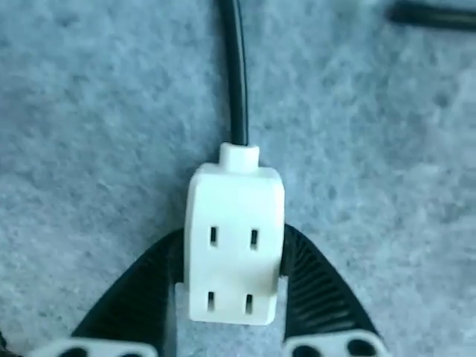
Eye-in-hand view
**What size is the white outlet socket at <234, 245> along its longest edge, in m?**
0.058

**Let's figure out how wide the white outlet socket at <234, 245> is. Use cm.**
3.0

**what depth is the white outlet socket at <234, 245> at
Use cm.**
10.1

